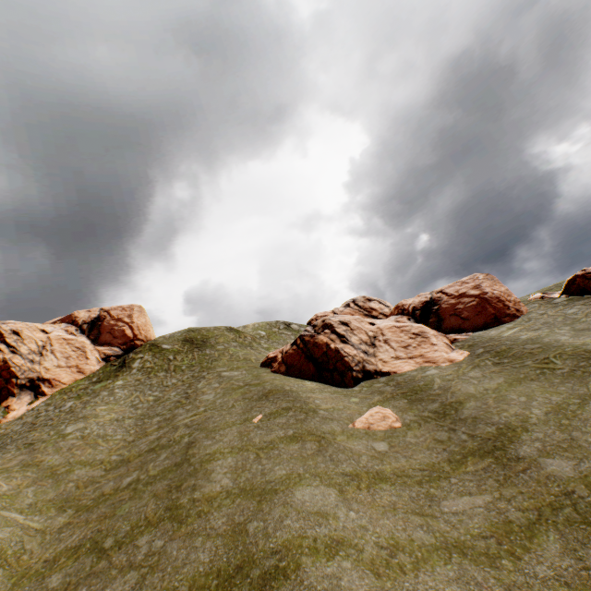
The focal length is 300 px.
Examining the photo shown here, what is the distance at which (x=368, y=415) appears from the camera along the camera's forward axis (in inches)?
673

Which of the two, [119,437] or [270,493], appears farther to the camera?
[119,437]

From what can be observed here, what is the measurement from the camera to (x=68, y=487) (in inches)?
632

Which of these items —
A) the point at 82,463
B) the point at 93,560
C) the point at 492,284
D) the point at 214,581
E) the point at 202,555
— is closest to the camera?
the point at 214,581

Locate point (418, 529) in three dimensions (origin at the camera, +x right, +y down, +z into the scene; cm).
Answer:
(394, 748, 945)

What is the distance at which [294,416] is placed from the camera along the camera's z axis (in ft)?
58.2

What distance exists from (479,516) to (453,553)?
174 centimetres

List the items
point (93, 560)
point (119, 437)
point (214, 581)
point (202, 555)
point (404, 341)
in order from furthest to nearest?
point (404, 341)
point (119, 437)
point (93, 560)
point (202, 555)
point (214, 581)

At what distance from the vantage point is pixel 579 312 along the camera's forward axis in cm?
2123

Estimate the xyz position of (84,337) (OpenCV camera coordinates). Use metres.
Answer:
(-29.95, 5.96, 41.94)

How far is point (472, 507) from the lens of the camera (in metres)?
9.98

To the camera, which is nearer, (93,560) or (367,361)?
(93,560)

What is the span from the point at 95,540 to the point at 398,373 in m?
19.5

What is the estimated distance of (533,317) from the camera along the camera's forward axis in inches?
936

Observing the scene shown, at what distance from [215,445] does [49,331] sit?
126 feet

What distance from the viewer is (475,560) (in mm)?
8305

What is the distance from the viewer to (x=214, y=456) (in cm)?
1508

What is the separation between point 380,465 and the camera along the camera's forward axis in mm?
12836

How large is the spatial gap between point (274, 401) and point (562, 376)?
16.3 meters

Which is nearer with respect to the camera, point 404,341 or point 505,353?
point 505,353

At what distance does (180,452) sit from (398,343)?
18811 millimetres

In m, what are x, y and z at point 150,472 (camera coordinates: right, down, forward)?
(-7.59, 9.29, 15.52)

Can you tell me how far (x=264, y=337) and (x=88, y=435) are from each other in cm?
2693
